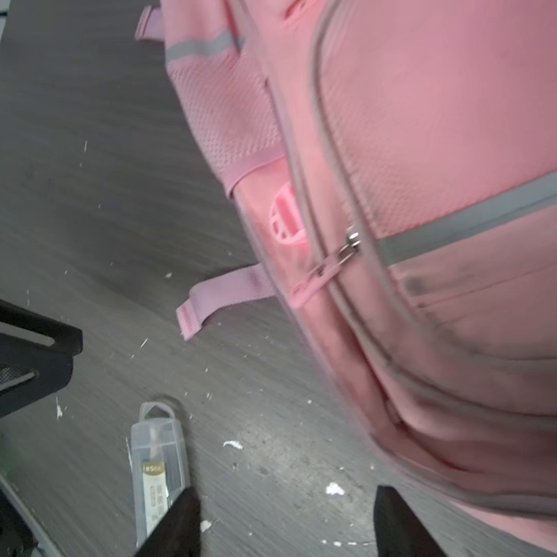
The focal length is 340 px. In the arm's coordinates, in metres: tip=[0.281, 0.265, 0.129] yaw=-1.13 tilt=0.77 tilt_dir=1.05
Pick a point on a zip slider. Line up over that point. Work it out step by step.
Zip slider: at (326, 270)
Where the gripper would land: (385, 427)
Gap right in the image ~ -0.009 m
Gap up in the image ~ 0.074 m
Image right, in the arm's axes = (cos(yaw), sin(yaw)) = (cos(-1.13), sin(-1.13)) = (0.427, -0.904)
Image up, in the arm's axes = (-sin(yaw), cos(yaw)) = (0.904, 0.427)
Move = gap right * image right + gap up * image up = -0.009 * (0.427, -0.904) + 0.074 * (0.904, 0.427) = (0.063, 0.040) m
Target = tip + move = (0.281, 0.265) + (0.063, 0.040) = (0.344, 0.305) m
Length of the move = sqrt(0.063**2 + 0.040**2) = 0.075 m
Lined up before moving (within 0.02 m)? 0.075 >= 0.02, so no
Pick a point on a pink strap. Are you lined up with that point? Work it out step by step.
Pink strap: at (245, 285)
Where the gripper would land: (385, 427)
Gap right in the image ~ -0.095 m
Gap up in the image ~ 0.086 m
Image right, in the arm's axes = (cos(yaw), sin(yaw)) = (cos(-1.13), sin(-1.13)) = (0.427, -0.904)
Image up, in the arm's axes = (-sin(yaw), cos(yaw)) = (0.904, 0.427)
Move = gap right * image right + gap up * image up = -0.095 * (0.427, -0.904) + 0.086 * (0.904, 0.427) = (0.037, 0.123) m
Target = tip + move = (0.281, 0.265) + (0.037, 0.123) = (0.318, 0.388) m
Length of the move = sqrt(0.037**2 + 0.123**2) = 0.128 m
Lined up (within 0.02 m)? 0.128 >= 0.02, so no
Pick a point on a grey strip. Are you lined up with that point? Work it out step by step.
Grey strip: at (506, 204)
Where the gripper would land: (385, 427)
Gap right in the image ~ 0.060 m
Gap up in the image ~ 0.083 m
Image right, in the arm's axes = (cos(yaw), sin(yaw)) = (cos(-1.13), sin(-1.13)) = (0.427, -0.904)
Image up, in the arm's axes = (-sin(yaw), cos(yaw)) = (0.904, 0.427)
Move = gap right * image right + gap up * image up = 0.060 * (0.427, -0.904) + 0.083 * (0.904, 0.427) = (0.101, -0.019) m
Target = tip + move = (0.281, 0.265) + (0.101, -0.019) = (0.382, 0.246) m
Length of the move = sqrt(0.101**2 + (-0.019)**2) = 0.103 m
Lined up (within 0.02 m)? 0.103 >= 0.02, so no
